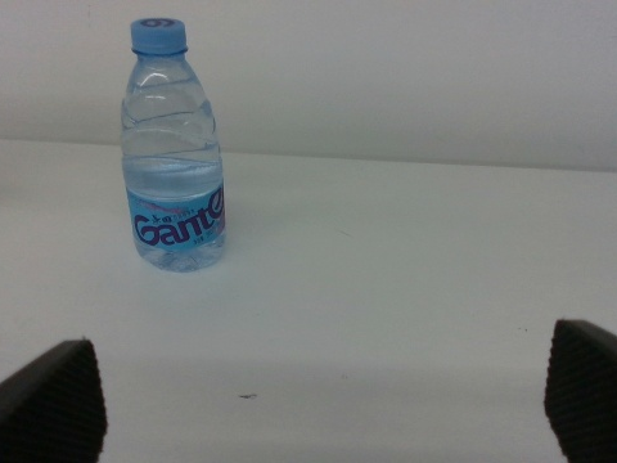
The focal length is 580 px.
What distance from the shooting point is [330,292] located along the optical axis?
404 mm

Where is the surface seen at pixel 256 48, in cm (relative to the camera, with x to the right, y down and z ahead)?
(-5.3, -18.6, 58.9)

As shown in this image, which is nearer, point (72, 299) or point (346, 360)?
point (346, 360)

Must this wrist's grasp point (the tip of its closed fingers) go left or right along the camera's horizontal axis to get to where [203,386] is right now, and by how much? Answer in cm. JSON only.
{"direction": "left", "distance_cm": 6.3}

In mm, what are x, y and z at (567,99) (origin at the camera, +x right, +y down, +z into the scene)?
(273, -139, 623)

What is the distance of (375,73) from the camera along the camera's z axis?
0.61 meters

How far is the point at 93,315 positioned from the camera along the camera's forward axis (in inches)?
14.47

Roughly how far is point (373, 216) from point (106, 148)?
0.924ft

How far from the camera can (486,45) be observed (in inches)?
23.28

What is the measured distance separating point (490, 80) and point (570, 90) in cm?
8.5

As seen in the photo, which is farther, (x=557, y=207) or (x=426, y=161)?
(x=426, y=161)

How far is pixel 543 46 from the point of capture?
59.3cm

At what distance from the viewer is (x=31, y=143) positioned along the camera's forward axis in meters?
0.58

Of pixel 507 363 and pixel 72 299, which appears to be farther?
pixel 72 299

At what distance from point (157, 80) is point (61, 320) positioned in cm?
16.2

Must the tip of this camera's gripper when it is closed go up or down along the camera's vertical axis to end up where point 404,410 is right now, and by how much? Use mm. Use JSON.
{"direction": "down", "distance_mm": 65}

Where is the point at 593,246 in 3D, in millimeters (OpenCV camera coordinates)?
(231, 12, 479)

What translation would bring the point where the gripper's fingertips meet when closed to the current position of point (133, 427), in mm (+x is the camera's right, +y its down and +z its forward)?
(-95, 68, 179)

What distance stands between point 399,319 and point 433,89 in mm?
319

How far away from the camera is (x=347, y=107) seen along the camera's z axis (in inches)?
24.58

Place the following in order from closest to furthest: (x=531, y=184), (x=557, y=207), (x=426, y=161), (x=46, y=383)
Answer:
(x=46, y=383) → (x=557, y=207) → (x=531, y=184) → (x=426, y=161)

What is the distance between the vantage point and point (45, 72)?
23.63 inches

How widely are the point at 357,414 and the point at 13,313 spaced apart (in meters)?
0.22

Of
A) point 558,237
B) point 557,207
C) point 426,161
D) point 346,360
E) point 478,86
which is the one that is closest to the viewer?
point 346,360

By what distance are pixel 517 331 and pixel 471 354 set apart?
0.04 metres

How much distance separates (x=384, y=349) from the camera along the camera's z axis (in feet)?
1.18

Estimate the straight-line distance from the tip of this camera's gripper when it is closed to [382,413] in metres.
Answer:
0.21
